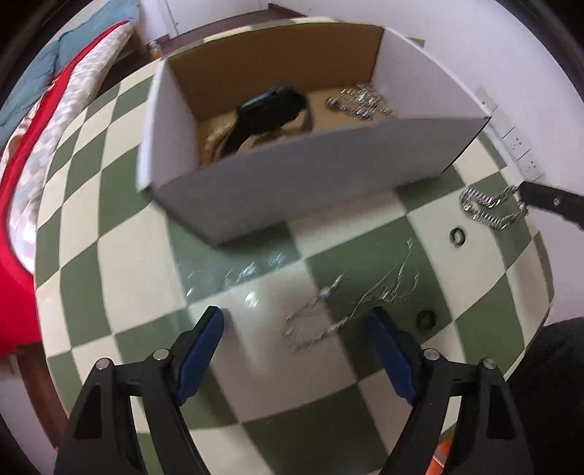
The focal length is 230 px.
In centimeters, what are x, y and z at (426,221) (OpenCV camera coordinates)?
(9.1, -1.8, 13.4)

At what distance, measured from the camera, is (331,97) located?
0.155m

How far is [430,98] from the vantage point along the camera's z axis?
4.41 inches

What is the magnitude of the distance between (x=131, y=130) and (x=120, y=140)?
1.6 centimetres

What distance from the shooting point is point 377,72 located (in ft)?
0.489

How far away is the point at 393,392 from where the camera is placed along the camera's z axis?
4.19 inches

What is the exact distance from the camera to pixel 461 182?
0.467ft

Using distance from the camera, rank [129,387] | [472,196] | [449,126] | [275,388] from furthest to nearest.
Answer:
[472,196] > [275,388] > [449,126] > [129,387]

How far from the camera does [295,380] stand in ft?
0.364

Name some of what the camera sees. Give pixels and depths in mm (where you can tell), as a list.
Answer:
- chunky silver chain (482, 208)
- white cardboard box (292, 175): 88 mm

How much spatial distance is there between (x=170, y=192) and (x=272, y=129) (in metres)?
0.095

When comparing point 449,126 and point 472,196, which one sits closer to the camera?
point 449,126

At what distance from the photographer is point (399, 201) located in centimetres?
13.7

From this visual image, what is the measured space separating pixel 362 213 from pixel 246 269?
7.9cm

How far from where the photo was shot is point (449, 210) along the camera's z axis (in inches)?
5.35

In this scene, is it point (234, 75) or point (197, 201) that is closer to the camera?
point (197, 201)

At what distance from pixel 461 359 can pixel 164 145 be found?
21.7 cm

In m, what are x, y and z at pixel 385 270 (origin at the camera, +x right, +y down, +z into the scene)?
(0.055, 0.014, 0.126)
